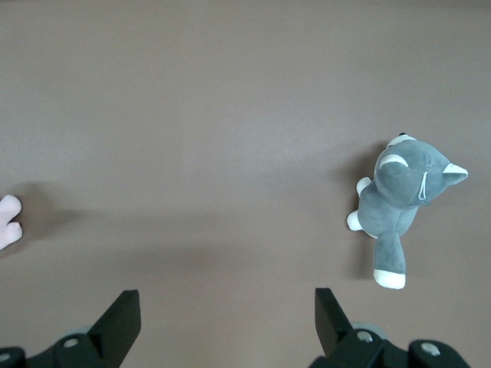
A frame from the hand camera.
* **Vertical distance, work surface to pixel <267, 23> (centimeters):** 0
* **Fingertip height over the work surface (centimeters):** 45
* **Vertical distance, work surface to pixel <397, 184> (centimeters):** 14
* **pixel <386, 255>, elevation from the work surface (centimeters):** 11
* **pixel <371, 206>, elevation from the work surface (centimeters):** 7
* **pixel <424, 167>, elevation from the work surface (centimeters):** 15
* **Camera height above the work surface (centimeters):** 61
